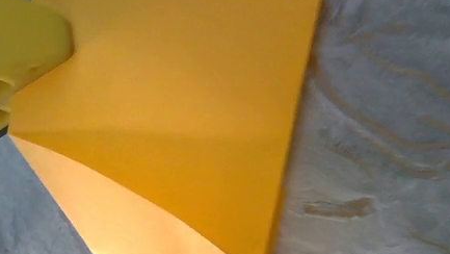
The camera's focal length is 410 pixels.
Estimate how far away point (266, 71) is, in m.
0.138
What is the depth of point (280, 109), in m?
0.139
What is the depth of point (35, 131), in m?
0.151
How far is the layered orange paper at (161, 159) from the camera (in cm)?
15.2
